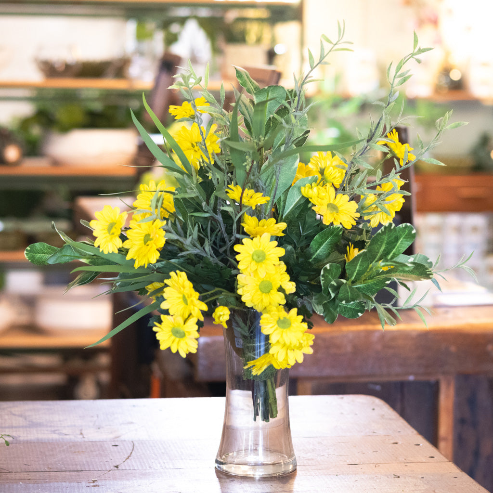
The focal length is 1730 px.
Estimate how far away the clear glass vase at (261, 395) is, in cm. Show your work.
Endpoints: (256, 310), (255, 477)
Actual size ≈ 22.7 cm
Size in pixels = sqrt((256 - 255)^2 + (477 - 310)^2) = 167 px
Distance from the camera = focal length * actual size / size in pixels = 1730 * 22.7 / 167 = 235.2 cm
